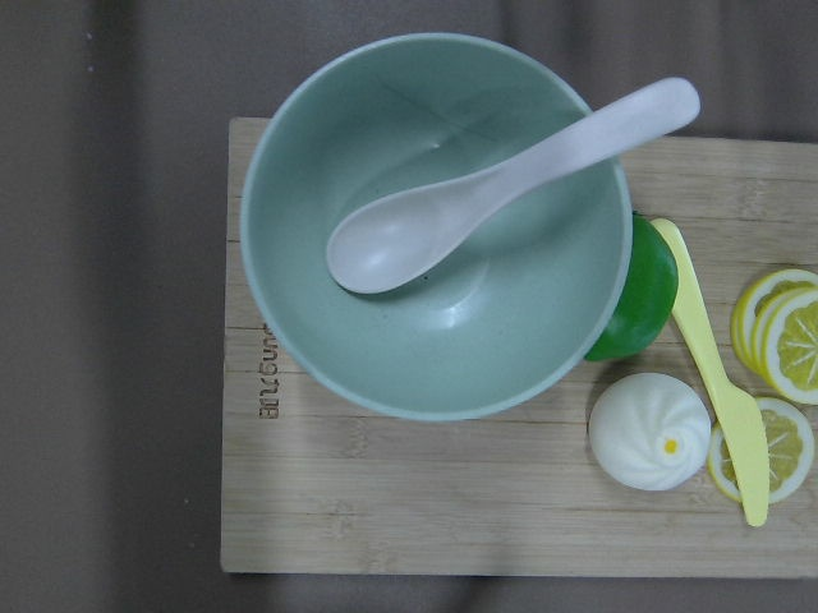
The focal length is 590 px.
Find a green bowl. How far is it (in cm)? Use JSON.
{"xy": [413, 109], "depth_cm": 23.8}
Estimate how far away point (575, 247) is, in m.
0.231
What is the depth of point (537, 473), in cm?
31.5
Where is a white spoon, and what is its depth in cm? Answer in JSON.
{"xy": [396, 236], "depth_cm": 24.3}
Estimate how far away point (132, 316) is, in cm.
31.9
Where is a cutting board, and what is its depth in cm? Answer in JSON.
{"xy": [336, 488], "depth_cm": 31.2}
